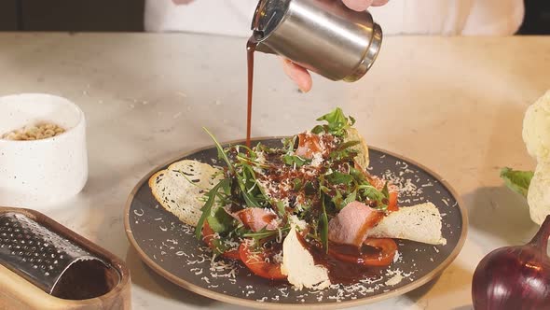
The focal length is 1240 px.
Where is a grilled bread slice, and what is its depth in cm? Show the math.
Pixel: (412, 225)
Opposite edges: (368, 232), (441, 223)
Apparent span = √((441 - 368)² + (232 - 223)²) = 74 px
Real span ≈ 5.9 cm
Depth = focal length · real span / apparent span = 1240 · 5.9 / 74 = 98.9 cm
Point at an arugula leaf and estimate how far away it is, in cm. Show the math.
Pixel: (209, 205)
Opposite edges: (195, 235), (224, 178)
Apparent span = √((224 - 195)² + (235 - 178)²) = 64 px
Real span ≈ 5.2 cm
Depth = focal length · real span / apparent span = 1240 · 5.2 / 64 = 100.8 cm
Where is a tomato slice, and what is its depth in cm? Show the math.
Pixel: (370, 258)
Opposite edges: (331, 255), (396, 249)
Apparent span = √((396 - 331)² + (255 - 249)²) = 65 px
Real span ≈ 5.2 cm
Depth = focal length · real span / apparent span = 1240 · 5.2 / 65 = 99.2 cm
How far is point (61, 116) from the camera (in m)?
1.12
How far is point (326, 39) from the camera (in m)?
1.01
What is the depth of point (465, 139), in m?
1.26
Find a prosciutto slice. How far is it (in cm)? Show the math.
Pixel: (353, 224)
Opposite edges: (328, 239), (376, 210)
Apparent span = √((376 - 328)² + (239 - 210)²) = 56 px
Real span ≈ 4.4 cm
Depth = focal length · real span / apparent span = 1240 · 4.4 / 56 = 97.4 cm
